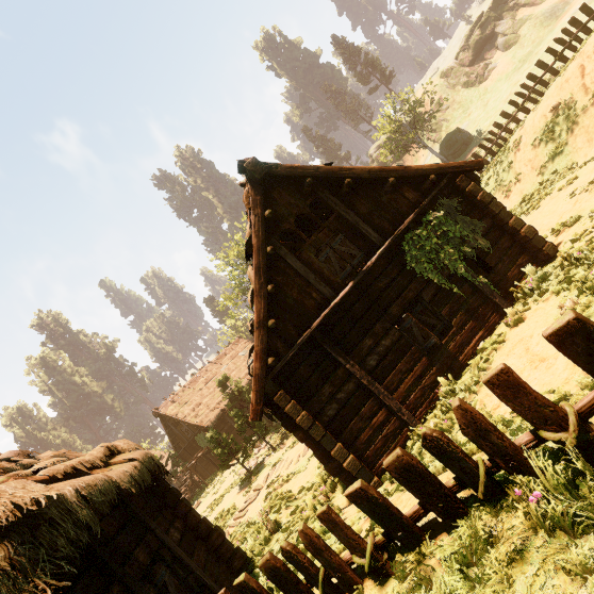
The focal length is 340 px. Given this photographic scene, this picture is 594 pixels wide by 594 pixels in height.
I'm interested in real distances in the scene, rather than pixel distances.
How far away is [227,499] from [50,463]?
16412 millimetres

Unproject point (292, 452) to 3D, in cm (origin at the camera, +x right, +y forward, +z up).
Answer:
(-20, 1670, -763)

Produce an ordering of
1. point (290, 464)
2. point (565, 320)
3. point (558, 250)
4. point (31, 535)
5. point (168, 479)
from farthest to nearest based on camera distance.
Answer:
point (168, 479) > point (290, 464) > point (558, 250) > point (31, 535) > point (565, 320)

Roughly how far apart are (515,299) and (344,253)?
471 cm

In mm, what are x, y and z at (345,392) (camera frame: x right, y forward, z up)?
(1225, 8470, -2370)

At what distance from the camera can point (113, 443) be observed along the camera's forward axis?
320 inches

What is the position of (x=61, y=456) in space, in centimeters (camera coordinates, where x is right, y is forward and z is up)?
(-522, 768, -353)

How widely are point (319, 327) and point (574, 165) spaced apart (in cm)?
1343

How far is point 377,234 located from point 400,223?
2.82ft

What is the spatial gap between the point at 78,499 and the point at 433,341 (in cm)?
779

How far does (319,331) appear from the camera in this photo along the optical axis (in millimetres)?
8623

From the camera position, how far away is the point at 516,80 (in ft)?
114

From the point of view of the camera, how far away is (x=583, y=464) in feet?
8.11

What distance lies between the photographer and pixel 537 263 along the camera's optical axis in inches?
368

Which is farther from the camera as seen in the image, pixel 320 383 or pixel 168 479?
pixel 168 479

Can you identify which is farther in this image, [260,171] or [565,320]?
[260,171]

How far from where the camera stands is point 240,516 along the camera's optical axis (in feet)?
49.1

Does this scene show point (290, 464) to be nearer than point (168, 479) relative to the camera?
Yes

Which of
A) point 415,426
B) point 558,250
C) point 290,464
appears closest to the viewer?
point 415,426

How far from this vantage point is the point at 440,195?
954 cm

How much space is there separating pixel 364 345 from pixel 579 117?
1416 cm

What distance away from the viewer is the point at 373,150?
58781 mm

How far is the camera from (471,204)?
9.51m
